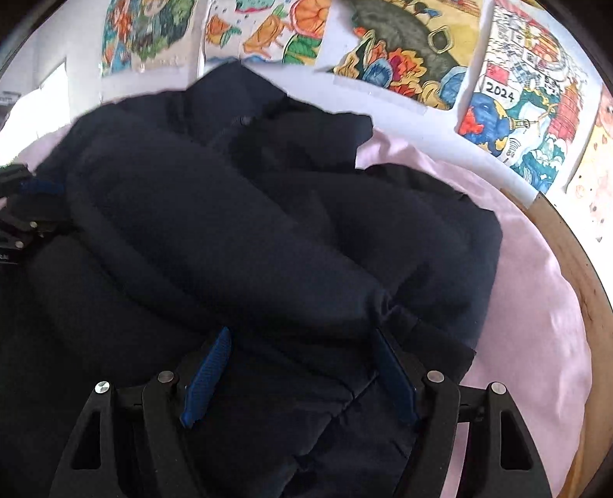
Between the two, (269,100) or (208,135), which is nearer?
(208,135)

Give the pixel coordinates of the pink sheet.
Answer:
(530,308)

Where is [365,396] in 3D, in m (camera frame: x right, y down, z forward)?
(0.026, 0.063, 0.086)

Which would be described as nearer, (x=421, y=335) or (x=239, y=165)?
(x=421, y=335)

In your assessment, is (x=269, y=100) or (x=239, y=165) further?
(x=269, y=100)

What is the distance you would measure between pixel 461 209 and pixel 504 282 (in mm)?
72

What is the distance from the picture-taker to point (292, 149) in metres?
0.21

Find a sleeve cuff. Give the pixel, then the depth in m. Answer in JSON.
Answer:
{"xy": [386, 308], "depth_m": 0.103}

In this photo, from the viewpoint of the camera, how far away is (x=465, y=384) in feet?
0.37

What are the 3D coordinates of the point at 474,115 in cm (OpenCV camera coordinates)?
(30.6, -25.3, 30.0)

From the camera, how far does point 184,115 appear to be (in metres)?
0.22

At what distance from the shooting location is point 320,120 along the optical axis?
0.728ft

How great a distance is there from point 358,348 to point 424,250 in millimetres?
64

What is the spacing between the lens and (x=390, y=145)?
0.30m

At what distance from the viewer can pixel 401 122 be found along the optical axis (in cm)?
37.2

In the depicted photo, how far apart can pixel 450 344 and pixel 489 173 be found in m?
0.44

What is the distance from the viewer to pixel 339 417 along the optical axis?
80 millimetres

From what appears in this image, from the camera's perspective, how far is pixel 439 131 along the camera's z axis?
35.3cm

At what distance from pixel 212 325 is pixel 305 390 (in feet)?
0.17
